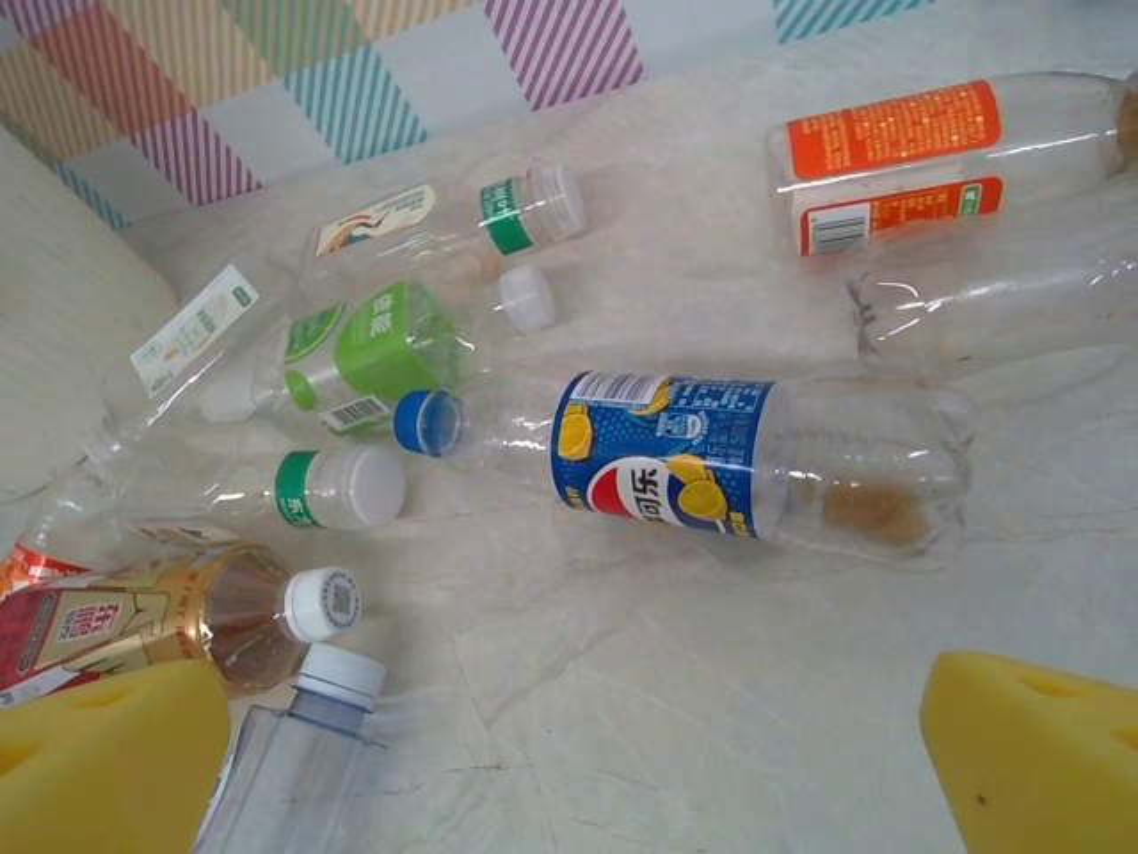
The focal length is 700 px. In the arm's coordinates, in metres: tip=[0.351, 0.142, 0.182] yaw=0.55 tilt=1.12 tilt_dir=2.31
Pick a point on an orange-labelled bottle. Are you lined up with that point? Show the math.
Orange-labelled bottle: at (889, 161)
Spot straight below the gripper: (767, 828)
Gap right in the picture: about 0.094 m
Gap up in the picture: about 0.219 m
Picture right, in the arm's axes = (cos(yaw), sin(yaw)) = (cos(0.55), sin(0.55)) = (0.853, 0.523)
Picture up, in the arm's axes = (-sin(yaw), cos(yaw)) = (-0.523, 0.853)
Move = gap right * picture right + gap up * picture up = 0.094 * (0.853, 0.523) + 0.219 * (-0.523, 0.853) = (-0.034, 0.236) m
Goal = tip + move = (0.351, 0.142) + (-0.034, 0.236) = (0.317, 0.378) m
Length of the move = sqrt((-0.034)^2 + 0.236^2) = 0.238 m
Lined up (within 0.02 m)? 0.238 >= 0.02, so no
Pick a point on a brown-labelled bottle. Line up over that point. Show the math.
Brown-labelled bottle: at (143, 623)
Spot straight below the gripper: (767, 828)
Gap right in the picture: about -0.232 m
Gap up in the picture: about 0.077 m
Picture right, in the arm's axes = (cos(yaw), sin(yaw)) = (cos(0.55), sin(0.55)) = (0.853, 0.523)
Picture up, in the arm's axes = (-sin(yaw), cos(yaw)) = (-0.523, 0.853)
Move = gap right * picture right + gap up * picture up = -0.232 * (0.853, 0.523) + 0.077 * (-0.523, 0.853) = (-0.238, -0.056) m
Goal = tip + move = (0.351, 0.142) + (-0.238, -0.056) = (0.113, 0.086) m
Length of the move = sqrt((-0.238)^2 + (-0.056)^2) = 0.244 m
Lined up before moving (within 0.02 m)? 0.244 >= 0.02, so no
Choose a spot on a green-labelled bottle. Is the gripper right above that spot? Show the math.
Green-labelled bottle: at (365, 347)
Spot straight below the gripper: (767, 828)
Gap right in the picture: about -0.151 m
Gap up in the picture: about 0.207 m
Picture right, in the arm's axes = (cos(yaw), sin(yaw)) = (cos(0.55), sin(0.55)) = (0.853, 0.523)
Picture up, in the arm's axes = (-sin(yaw), cos(yaw)) = (-0.523, 0.853)
Move = gap right * picture right + gap up * picture up = -0.151 * (0.853, 0.523) + 0.207 * (-0.523, 0.853) = (-0.237, 0.098) m
Goal = tip + move = (0.351, 0.142) + (-0.237, 0.098) = (0.114, 0.240) m
Length of the move = sqrt((-0.237)^2 + 0.098^2) = 0.256 m
Lined up (within 0.02 m)? 0.256 >= 0.02, so no
